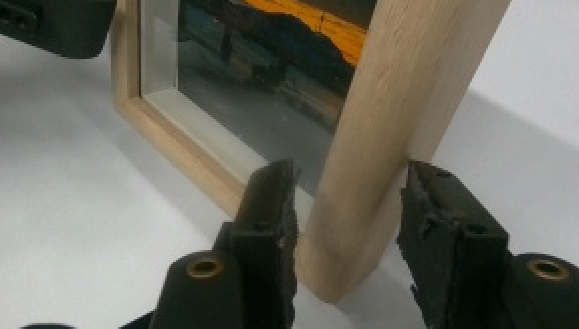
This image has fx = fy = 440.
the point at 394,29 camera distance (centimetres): 8.0
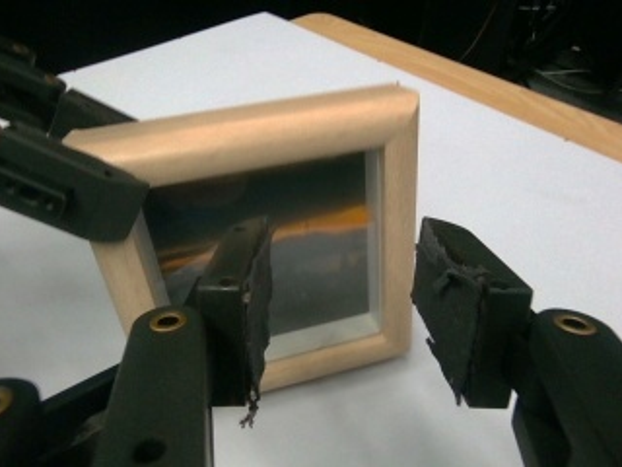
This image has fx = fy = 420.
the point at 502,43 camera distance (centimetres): 141.5
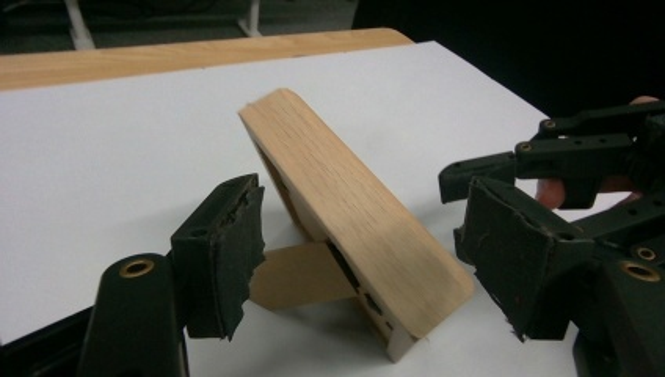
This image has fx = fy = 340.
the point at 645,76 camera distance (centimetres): 73.6
